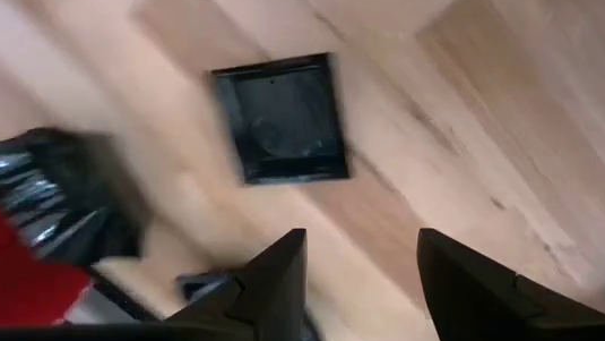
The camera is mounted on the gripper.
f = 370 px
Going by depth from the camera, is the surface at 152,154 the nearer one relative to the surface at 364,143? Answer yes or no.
No.
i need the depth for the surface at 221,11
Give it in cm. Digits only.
17.7
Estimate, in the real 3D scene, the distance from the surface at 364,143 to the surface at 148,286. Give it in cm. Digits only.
20.7
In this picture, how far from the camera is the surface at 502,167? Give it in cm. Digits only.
17.3
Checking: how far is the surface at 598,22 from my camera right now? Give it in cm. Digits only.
13.6
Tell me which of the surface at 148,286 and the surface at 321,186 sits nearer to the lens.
surface at 321,186
